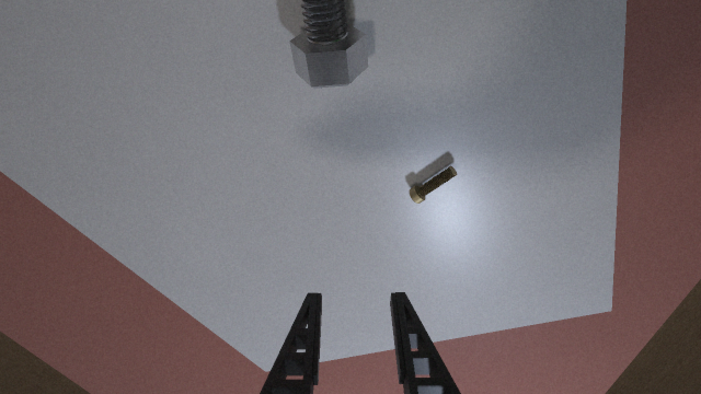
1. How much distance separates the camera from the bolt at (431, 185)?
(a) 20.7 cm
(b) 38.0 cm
(a)
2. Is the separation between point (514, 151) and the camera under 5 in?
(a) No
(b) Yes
(a)
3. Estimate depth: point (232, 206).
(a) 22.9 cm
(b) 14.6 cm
(a)
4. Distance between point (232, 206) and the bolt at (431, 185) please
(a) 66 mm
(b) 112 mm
(b)
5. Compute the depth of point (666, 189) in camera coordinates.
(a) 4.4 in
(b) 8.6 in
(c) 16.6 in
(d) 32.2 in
(b)
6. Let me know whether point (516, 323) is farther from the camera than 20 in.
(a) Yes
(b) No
(b)
